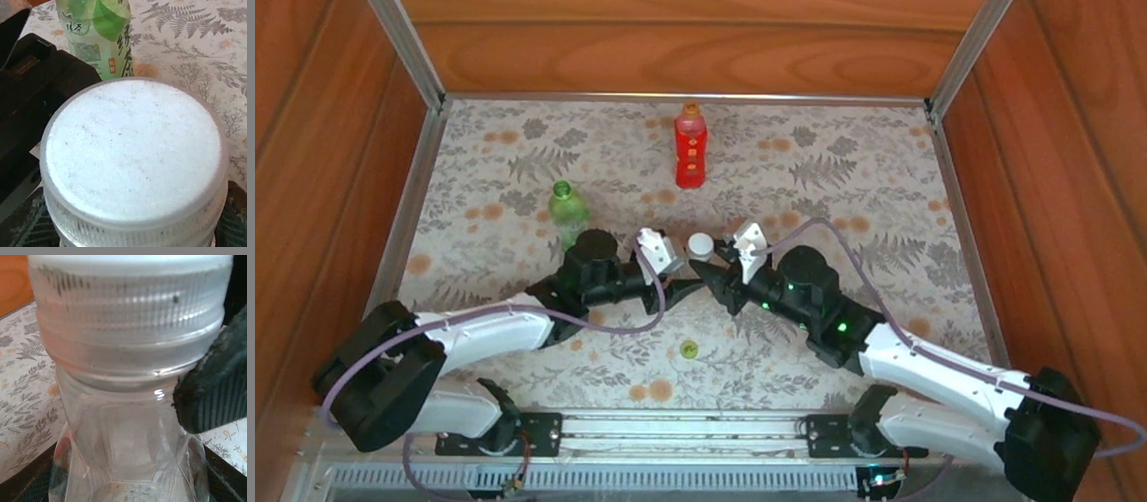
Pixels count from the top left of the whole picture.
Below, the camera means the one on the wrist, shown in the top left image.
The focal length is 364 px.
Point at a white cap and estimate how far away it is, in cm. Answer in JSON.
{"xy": [133, 152], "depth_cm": 7.1}
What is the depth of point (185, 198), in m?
0.064
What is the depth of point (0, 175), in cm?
15.4
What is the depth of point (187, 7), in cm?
61.3
